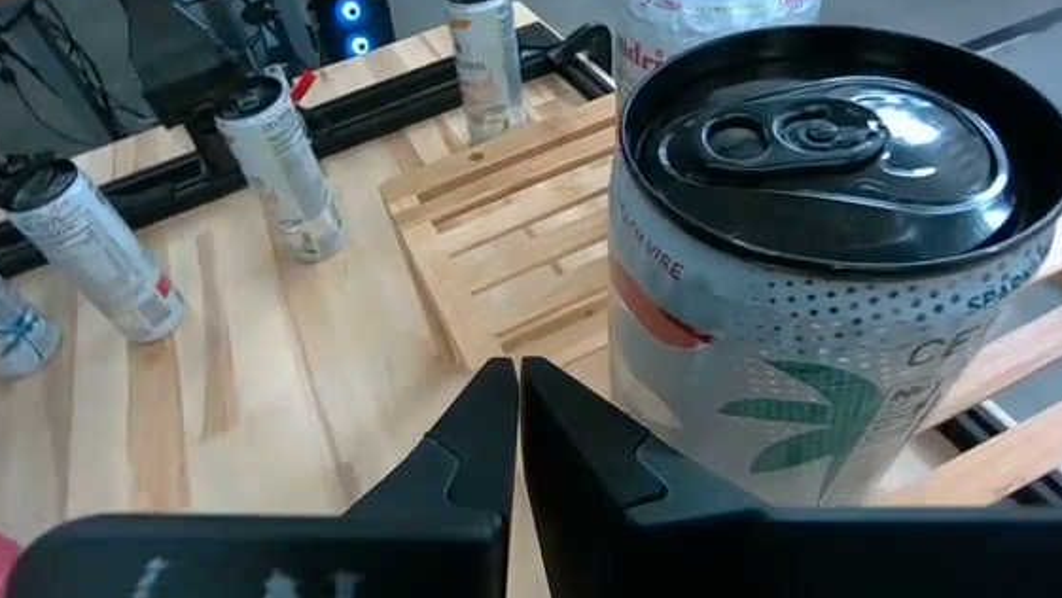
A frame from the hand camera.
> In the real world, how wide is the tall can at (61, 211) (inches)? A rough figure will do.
~2 inches
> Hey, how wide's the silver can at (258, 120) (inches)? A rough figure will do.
~2 inches
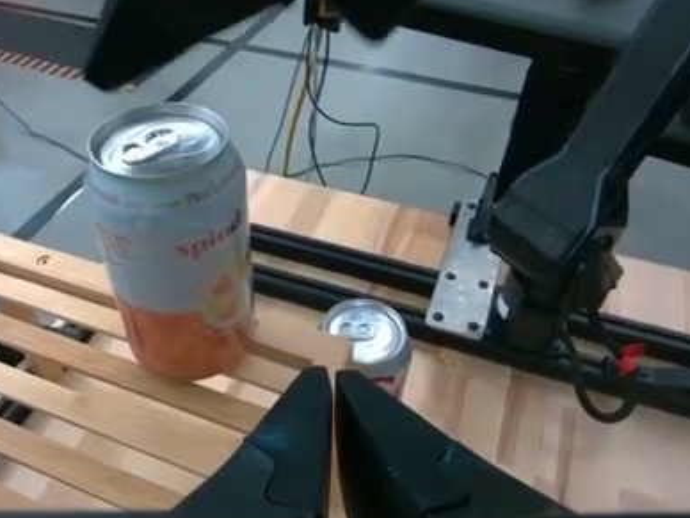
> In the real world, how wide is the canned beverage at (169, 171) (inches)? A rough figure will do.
~2 inches
